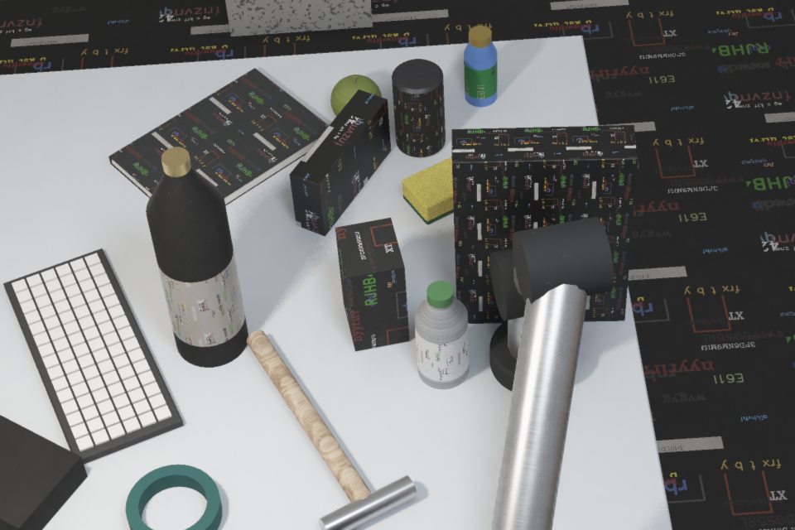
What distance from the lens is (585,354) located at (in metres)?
2.030

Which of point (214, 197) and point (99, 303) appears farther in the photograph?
point (99, 303)

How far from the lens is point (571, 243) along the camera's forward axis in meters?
1.704

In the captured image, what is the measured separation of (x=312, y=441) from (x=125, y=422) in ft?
0.721

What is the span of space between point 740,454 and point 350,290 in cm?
105.3

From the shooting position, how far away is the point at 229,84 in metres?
2.351

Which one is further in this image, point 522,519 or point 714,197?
point 714,197

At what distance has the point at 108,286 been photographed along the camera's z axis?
2114 millimetres

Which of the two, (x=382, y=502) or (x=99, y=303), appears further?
(x=99, y=303)

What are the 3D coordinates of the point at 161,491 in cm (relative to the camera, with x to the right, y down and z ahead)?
(-26.6, 25.5, 192.9)

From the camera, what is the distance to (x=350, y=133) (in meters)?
2.162

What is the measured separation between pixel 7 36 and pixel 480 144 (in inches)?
76.04

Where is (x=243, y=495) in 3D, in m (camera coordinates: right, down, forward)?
(-0.172, 0.259, 1.920)

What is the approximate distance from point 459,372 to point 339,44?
161.5 cm

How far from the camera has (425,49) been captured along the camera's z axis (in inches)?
94.61

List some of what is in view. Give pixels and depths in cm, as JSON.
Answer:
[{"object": "bottle", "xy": [441, 338], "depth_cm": 193.4}]

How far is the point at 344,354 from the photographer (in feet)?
6.718

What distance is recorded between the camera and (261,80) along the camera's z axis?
2353mm
